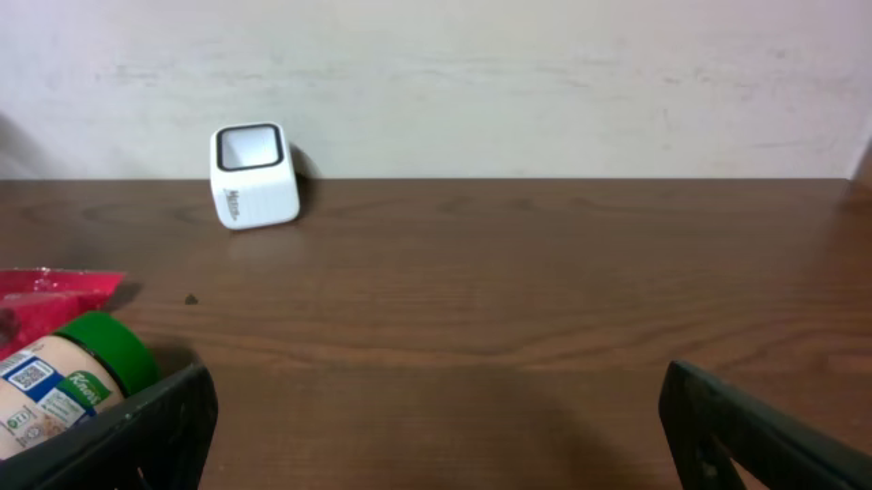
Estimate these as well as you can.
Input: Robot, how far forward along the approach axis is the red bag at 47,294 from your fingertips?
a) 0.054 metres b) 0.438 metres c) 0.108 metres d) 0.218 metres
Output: d
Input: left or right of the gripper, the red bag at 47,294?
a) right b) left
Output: b
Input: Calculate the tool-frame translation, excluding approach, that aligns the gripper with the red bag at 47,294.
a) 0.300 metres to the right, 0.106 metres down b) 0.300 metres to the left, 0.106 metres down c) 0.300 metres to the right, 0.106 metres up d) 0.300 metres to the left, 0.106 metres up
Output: b
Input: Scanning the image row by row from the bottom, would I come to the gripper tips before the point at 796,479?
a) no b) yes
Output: a
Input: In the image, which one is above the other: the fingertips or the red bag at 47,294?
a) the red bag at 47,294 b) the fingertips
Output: a
